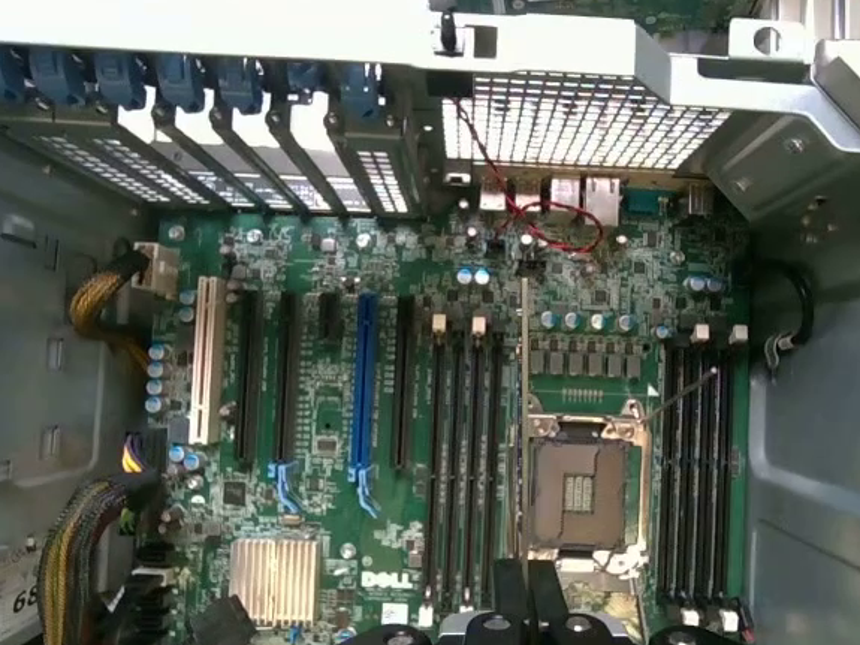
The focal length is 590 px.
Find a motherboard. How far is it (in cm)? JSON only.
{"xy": [397, 406], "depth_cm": 31.2}
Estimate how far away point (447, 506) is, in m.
0.313
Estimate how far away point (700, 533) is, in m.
0.314
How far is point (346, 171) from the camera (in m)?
0.249
